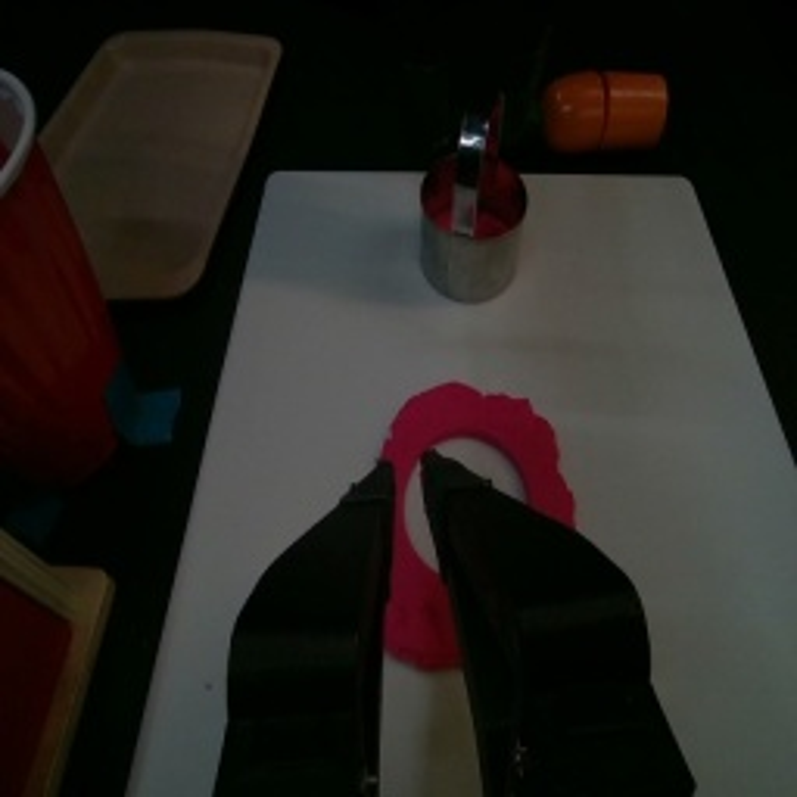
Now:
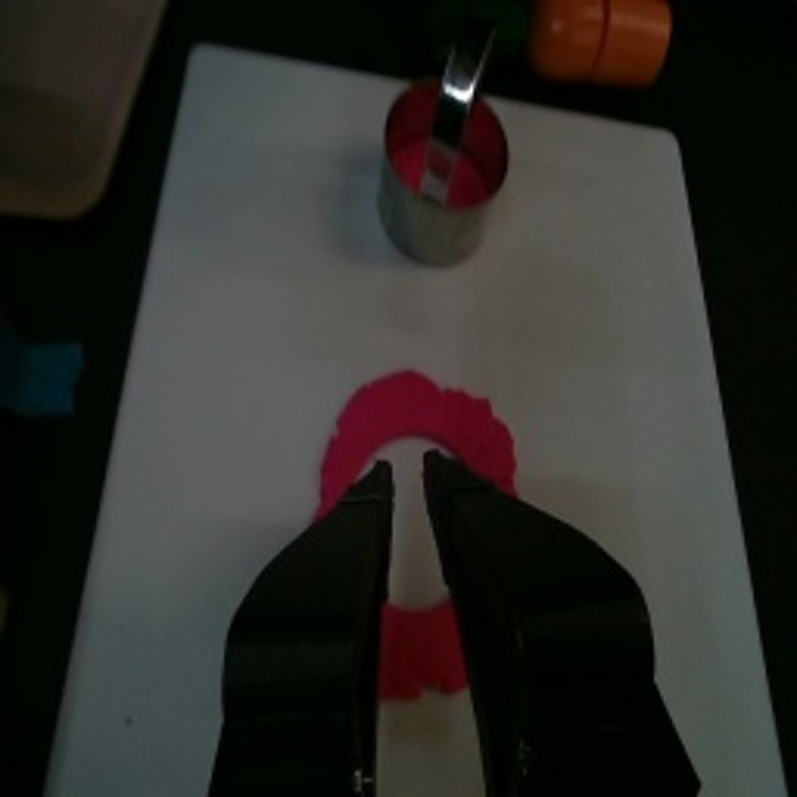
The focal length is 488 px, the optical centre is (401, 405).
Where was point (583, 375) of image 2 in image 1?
[619, 374]
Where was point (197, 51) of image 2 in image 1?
[272, 177]
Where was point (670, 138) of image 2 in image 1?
[683, 181]
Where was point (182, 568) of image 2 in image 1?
[257, 553]
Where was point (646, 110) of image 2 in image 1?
[656, 164]
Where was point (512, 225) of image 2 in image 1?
[539, 264]
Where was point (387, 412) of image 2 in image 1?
[435, 417]
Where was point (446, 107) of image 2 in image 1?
[467, 157]
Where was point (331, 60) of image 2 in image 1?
[377, 168]
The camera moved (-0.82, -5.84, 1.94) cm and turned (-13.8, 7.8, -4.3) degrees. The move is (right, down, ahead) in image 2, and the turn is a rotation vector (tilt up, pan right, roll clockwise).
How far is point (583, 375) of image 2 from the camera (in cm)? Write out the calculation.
In image 1: (619, 374)
Lens distortion: small
Corrected for the turn = (619, 374) rotated by (13.8, -7.8, 4.3) degrees = (556, 271)
Parallax in y = 271 - 375 = -104 px
Pixels from centre = 271 - 405 = -134 px
Depth = (focal length * move down - pixels from centre * move ahead) / parallax = (488 * (-5.84) - (-134) * 1.94) / (-104) = (-2849.92 - (-259.96)) / (-104) = -2589.96 / (-104) = 24.9 cm
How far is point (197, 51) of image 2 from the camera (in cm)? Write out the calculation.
In image 1: (272, 177)
Lens distortion: small, but non-square pixels can throw off triangulation
Estimated depth ≈ 27.6 cm
